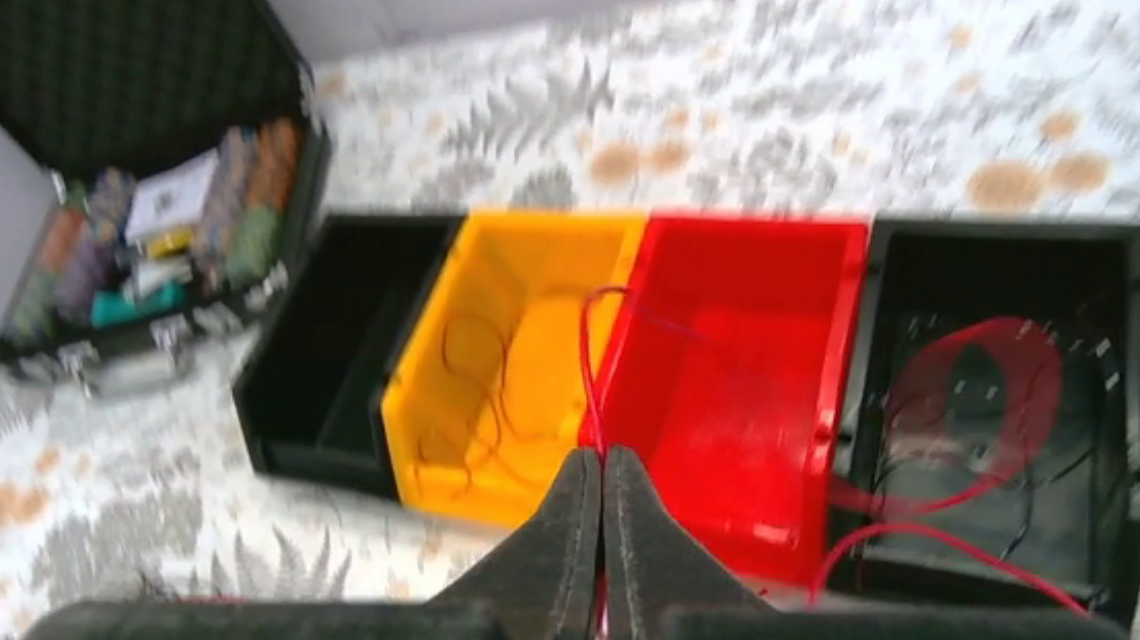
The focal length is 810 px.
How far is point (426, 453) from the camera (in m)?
0.465
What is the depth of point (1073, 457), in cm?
38.8
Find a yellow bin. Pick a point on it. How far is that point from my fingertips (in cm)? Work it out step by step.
Where the fingertips would meet: pixel (604, 469), depth ≈ 14.9 cm
Yellow bin: pixel (484, 402), depth ≈ 51.3 cm
Forward = object depth - fingertip depth = 51.3 - 14.9 = 36.4 cm
Right of the fingertips ≈ -7.9 cm
Down from the fingertips ≈ 0.5 cm
Straight-line distance = √(forward² + right² + down²) = √(36.4² + (-7.9)² + 0.5²) = 37.3 cm
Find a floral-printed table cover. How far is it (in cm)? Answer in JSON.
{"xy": [1025, 73], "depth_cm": 51.5}
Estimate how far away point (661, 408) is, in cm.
46.3
